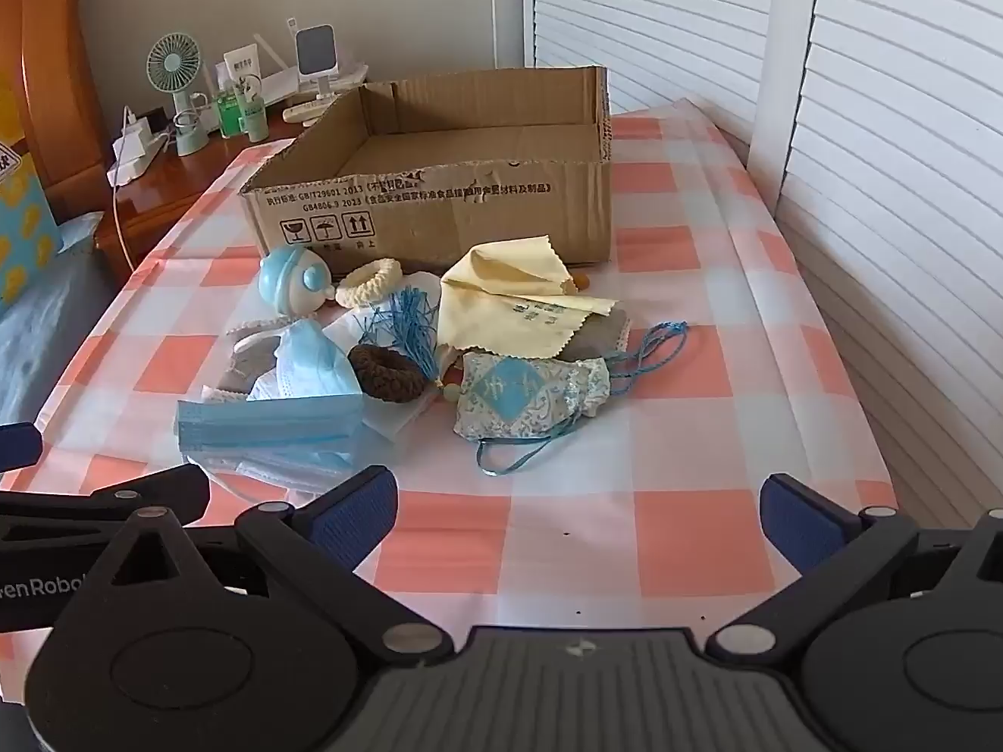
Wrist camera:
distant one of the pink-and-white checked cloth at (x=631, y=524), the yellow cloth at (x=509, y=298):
the yellow cloth
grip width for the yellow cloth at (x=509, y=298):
2.5 in
